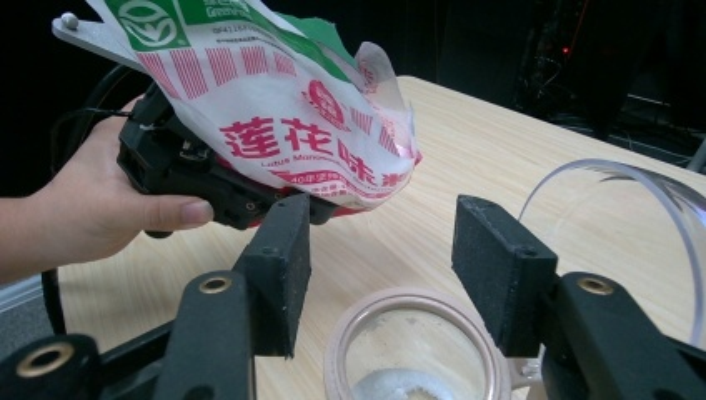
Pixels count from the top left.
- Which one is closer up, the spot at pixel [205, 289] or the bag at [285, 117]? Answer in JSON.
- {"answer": "spot at pixel [205, 289]"}
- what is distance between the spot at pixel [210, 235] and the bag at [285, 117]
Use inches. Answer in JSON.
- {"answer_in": 9.3}
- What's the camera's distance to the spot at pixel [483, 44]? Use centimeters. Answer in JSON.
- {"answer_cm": 145.4}
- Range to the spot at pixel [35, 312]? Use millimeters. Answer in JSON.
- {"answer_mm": 1096}
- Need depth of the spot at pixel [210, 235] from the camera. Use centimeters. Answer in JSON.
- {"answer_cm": 36.2}
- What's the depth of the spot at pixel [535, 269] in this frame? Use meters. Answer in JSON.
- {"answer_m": 0.070}
